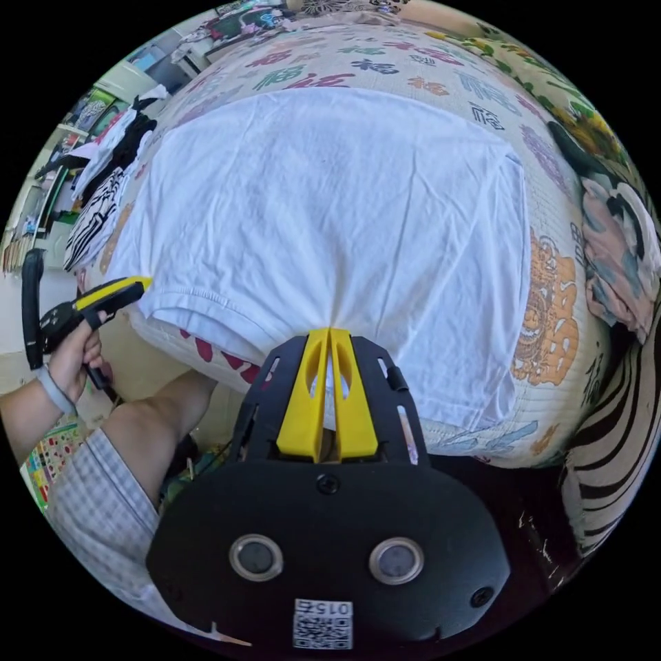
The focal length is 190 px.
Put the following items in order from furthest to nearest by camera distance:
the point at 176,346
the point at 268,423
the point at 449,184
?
the point at 176,346 > the point at 449,184 > the point at 268,423

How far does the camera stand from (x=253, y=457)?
2.12 inches

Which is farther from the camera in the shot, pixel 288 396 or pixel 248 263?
pixel 248 263

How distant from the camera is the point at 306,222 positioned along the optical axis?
141mm

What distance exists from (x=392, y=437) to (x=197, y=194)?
0.282 meters

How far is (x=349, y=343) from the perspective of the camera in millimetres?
105

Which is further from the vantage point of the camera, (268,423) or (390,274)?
(390,274)

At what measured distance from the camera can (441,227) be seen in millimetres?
128

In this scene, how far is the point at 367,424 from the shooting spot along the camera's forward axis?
0.213ft

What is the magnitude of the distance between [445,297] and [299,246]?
0.123 meters

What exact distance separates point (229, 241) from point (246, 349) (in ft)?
0.338

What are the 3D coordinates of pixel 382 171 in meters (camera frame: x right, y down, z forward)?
(0.045, -0.139, 0.127)

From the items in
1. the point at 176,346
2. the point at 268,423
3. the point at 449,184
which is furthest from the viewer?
the point at 176,346

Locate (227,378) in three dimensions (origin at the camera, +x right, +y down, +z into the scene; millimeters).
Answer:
(-113, 49, 195)

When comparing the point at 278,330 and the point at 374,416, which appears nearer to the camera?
the point at 374,416

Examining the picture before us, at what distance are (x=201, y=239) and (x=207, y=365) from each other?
0.137m

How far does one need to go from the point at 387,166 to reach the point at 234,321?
19.5cm

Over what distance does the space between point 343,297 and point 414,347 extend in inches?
2.67

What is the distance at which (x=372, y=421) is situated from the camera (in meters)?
0.066

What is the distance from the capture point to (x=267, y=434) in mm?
61

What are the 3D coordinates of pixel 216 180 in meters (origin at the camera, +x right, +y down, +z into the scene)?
(-0.125, -0.171, 0.152)

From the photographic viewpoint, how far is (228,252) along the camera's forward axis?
0.517 feet

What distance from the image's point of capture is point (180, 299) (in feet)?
0.572
